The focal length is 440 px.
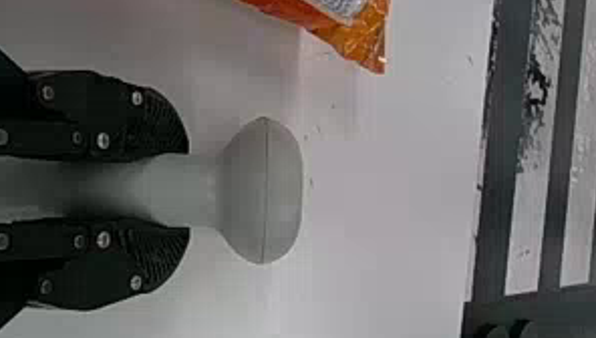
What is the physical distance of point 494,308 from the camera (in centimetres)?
200.0

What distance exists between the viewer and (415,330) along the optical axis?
376 mm

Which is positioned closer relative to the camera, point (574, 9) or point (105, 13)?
point (105, 13)

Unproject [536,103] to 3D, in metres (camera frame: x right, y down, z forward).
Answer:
(1.252, -0.344, 2.223)

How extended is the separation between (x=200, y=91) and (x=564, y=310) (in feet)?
10.017

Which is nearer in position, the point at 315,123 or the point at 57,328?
the point at 57,328

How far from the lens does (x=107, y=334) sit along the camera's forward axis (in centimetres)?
21.8

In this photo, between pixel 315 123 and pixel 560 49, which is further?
pixel 560 49

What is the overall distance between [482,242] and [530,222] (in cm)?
51.6

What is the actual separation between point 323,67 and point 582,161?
3.000 metres

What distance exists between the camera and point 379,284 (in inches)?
13.49

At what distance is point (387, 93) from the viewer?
1.122 feet

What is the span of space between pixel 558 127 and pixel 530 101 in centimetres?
40.2

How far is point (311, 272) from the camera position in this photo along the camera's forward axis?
29.8 centimetres

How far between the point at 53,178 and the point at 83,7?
80mm

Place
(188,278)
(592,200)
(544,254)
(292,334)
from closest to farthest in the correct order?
(188,278), (292,334), (544,254), (592,200)

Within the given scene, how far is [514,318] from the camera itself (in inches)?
84.72

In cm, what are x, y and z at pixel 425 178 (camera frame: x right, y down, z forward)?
(11.2, 0.8, 37.7)

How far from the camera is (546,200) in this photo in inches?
92.16

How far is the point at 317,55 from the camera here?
0.296 meters

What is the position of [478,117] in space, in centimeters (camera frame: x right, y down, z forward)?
(18.1, -5.2, 43.0)

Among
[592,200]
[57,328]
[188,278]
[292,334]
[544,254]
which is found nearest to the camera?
[57,328]

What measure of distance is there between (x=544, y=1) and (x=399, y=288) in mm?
2441
